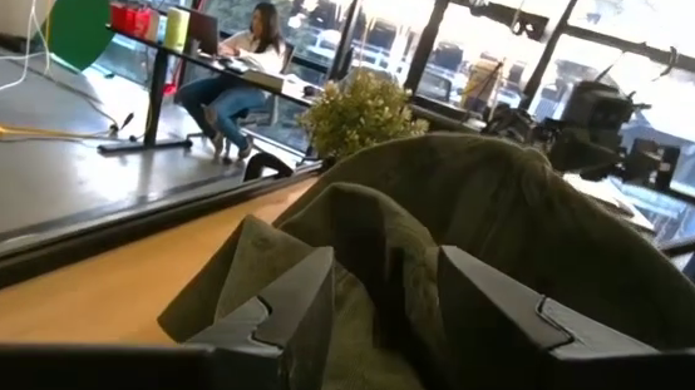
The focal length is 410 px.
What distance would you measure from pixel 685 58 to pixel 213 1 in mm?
3735

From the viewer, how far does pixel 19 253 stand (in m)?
0.315

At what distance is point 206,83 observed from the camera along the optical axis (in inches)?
121.53

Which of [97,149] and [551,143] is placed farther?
[97,149]

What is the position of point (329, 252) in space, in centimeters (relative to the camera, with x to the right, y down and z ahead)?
(-0.5, 1.4, 10.1)

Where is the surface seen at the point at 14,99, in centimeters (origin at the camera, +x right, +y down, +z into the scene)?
(-231.9, -66.4, 276.8)

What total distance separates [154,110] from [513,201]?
3.188 metres

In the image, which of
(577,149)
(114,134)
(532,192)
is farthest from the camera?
(114,134)

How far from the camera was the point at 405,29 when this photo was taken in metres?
3.492

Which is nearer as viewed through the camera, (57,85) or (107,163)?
(107,163)

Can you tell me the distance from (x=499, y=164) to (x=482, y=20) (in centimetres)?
135.2

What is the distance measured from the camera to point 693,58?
276.0 cm

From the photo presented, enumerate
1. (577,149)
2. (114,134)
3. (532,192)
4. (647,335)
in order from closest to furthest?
(647,335) → (532,192) → (577,149) → (114,134)

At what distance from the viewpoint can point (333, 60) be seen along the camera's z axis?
365.4 cm

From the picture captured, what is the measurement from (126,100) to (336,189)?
150.60 inches

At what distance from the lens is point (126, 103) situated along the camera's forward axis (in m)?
3.390

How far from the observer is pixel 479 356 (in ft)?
0.248

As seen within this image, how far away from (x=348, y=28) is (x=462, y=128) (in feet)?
8.902

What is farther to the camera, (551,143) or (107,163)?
(107,163)

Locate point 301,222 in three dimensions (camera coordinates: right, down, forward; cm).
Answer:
(-2.1, 1.2, 18.3)

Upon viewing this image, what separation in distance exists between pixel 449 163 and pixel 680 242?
674mm

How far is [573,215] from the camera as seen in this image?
17.3 cm

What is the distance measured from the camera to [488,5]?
53.26 inches
